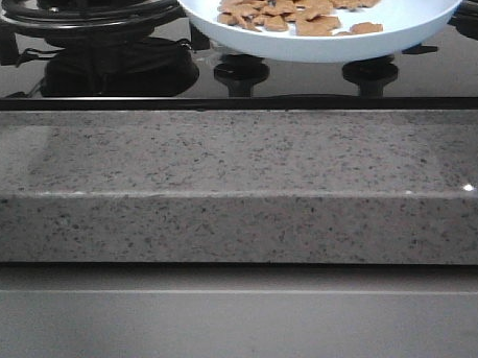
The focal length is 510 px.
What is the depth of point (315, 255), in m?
0.246
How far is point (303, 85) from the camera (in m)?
0.863
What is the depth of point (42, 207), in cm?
23.8
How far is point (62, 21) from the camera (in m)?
0.456
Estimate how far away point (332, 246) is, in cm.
24.4
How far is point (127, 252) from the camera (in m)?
0.247
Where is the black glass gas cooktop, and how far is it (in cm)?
(66, 36), 45.3 cm
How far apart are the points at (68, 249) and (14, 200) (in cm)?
3.4
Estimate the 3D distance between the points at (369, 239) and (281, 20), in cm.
13.6
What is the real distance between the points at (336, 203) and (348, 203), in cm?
0.5
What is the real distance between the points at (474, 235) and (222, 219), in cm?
11.7
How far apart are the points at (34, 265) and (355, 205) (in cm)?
18.7
